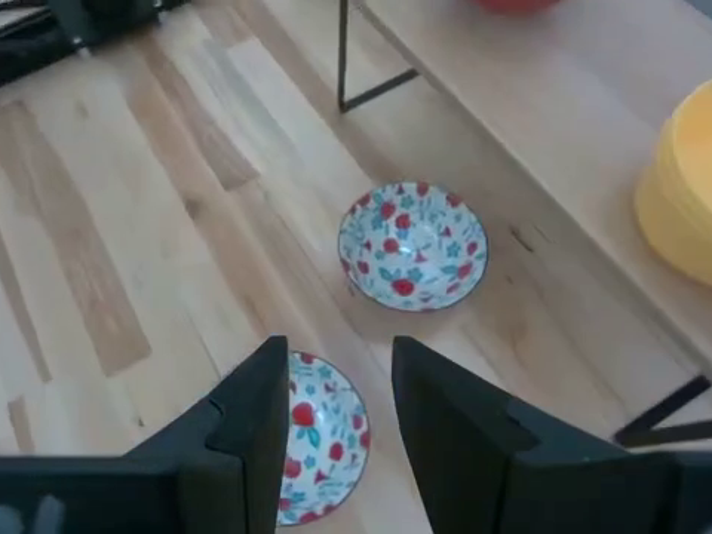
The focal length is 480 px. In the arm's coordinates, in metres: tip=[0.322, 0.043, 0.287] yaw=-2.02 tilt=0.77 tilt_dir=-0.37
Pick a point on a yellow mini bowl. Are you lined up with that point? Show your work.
Yellow mini bowl: pixel (683, 215)
Where the gripper would land if lowered straight down: (335, 440)
Offset right in the image ~ 0.178 m
Offset up in the image ~ 0.094 m
Image right, in the arm's axes = (cos(yaw), sin(yaw)) = (cos(-2.02), sin(-2.02)) = (-0.434, -0.901)
Image up, in the arm's axes = (-sin(yaw), cos(yaw)) = (0.901, -0.434)
Move = offset right * image right + offset up * image up = 0.178 * (-0.434, -0.901) + 0.094 * (0.901, -0.434) = (0.007, -0.201) m
New position = tip + move = (0.322, 0.043) + (0.007, -0.201) = (0.329, -0.158) m
Distance to move = sqrt(0.007**2 + (-0.201)**2) = 0.201 m
Lined up (within 0.02 m)? 0.201 >= 0.02, so no
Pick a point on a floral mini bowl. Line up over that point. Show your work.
Floral mini bowl: pixel (413, 238)
Where the gripper would land if lowered straight down: (335, 440)
Offset right in the image ~ 0.077 m
Offset up in the image ~ 0.177 m
Image right, in the arm's axes = (cos(yaw), sin(yaw)) = (cos(-2.02), sin(-2.02)) = (-0.434, -0.901)
Image up, in the arm's axes = (-sin(yaw), cos(yaw)) = (0.901, -0.434)
Move = offset right * image right + offset up * image up = 0.077 * (-0.434, -0.901) + 0.177 * (0.901, -0.434) = (0.126, -0.146) m
New position = tip + move = (0.322, 0.043) + (0.126, -0.146) = (0.448, -0.103) m
Distance to move = sqrt(0.126**2 + (-0.146)**2) = 0.193 m
Lined up already (within 0.02 m)? 0.193 >= 0.02, so no
